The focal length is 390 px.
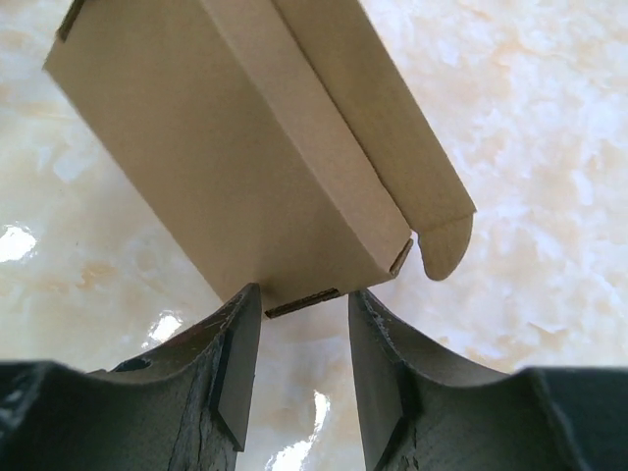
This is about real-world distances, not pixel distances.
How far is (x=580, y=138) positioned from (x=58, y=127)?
327 mm

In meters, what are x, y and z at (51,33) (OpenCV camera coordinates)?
(-0.138, -0.108, 0.200)

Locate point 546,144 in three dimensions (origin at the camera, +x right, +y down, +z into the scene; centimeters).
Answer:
(15.9, -6.4, 26.1)

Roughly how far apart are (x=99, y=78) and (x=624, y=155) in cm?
33.3

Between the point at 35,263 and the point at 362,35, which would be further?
the point at 35,263

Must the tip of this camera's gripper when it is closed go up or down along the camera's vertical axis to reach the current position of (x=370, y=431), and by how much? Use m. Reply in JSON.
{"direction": "down", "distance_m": 0.028}

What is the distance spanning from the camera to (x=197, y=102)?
12.1 cm

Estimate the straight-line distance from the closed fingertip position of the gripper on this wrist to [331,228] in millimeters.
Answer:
36

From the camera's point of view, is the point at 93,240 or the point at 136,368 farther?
the point at 93,240

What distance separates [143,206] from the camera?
0.617 ft

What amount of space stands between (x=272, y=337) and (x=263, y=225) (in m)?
0.072

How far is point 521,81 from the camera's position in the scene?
0.890 feet

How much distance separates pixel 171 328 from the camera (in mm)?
177

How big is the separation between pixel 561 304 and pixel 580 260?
0.035 metres

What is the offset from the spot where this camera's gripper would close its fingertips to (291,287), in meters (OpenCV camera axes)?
(-0.005, -0.002, -0.003)

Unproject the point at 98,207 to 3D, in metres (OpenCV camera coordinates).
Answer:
(-0.103, -0.015, 0.183)

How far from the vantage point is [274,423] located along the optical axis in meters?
0.176

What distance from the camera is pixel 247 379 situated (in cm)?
11.5

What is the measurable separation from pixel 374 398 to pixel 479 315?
0.483 ft

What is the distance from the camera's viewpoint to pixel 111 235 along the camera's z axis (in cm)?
18.1

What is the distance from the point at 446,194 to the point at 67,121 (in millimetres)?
184

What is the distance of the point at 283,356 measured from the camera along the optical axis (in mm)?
185

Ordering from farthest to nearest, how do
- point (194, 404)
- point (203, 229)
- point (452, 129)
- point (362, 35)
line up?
point (452, 129) → point (203, 229) → point (362, 35) → point (194, 404)

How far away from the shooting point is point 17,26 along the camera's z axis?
197mm

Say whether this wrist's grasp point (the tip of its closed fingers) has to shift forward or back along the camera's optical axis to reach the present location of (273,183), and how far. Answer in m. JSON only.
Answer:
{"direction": "back", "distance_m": 0.024}

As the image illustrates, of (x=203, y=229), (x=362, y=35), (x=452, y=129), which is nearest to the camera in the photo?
(x=362, y=35)
